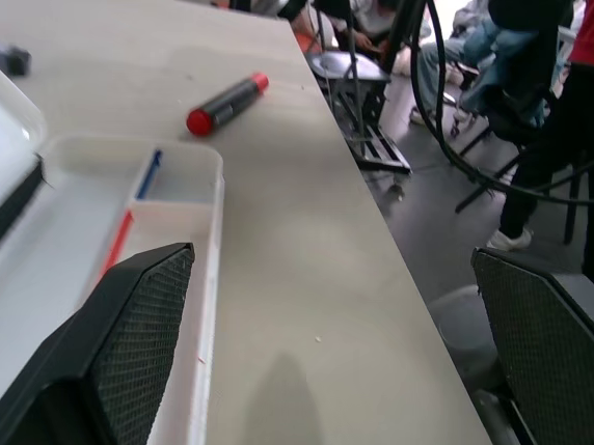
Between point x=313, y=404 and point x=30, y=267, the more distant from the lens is point x=30, y=267.
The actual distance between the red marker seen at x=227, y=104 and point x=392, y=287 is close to 189 millimetres.
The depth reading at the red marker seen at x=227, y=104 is 310 millimetres.
